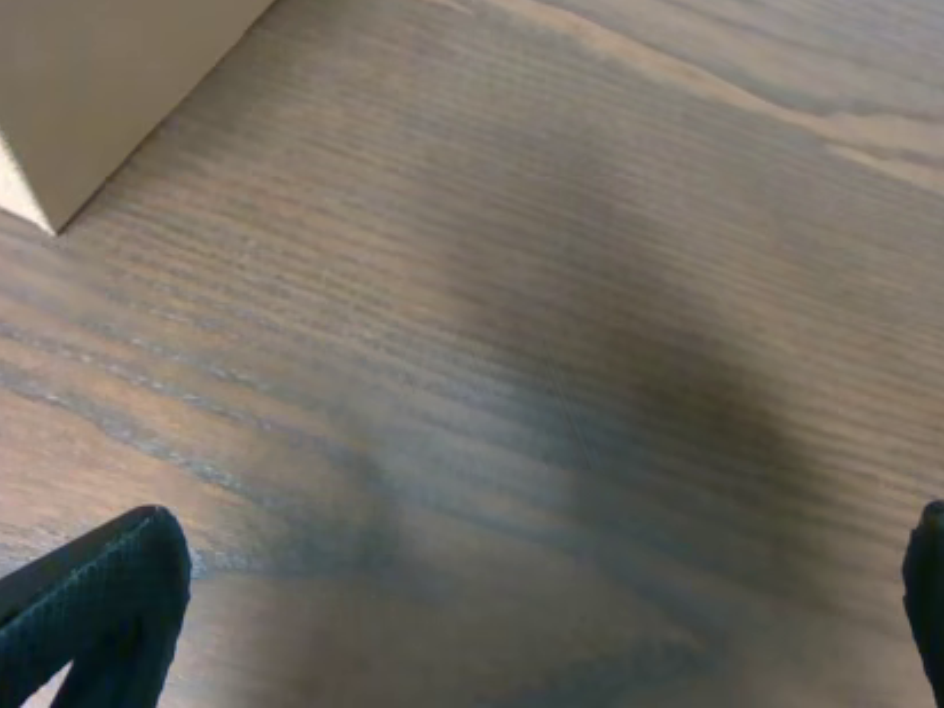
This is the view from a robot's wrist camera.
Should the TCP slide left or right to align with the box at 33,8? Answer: Left
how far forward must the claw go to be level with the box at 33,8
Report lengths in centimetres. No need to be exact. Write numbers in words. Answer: Eight centimetres
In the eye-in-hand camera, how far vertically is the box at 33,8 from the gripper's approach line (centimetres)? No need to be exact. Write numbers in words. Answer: Up: six centimetres
